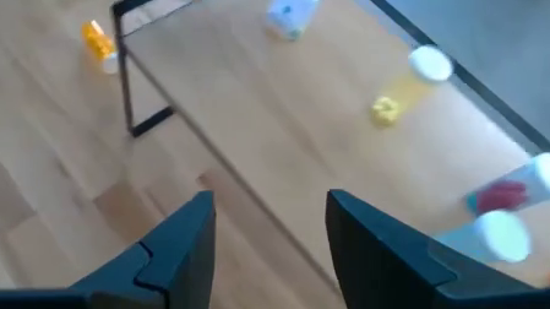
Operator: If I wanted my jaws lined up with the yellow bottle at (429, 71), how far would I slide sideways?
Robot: Right 0.108 m
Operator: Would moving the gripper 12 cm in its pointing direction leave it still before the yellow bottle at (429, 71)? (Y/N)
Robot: Y
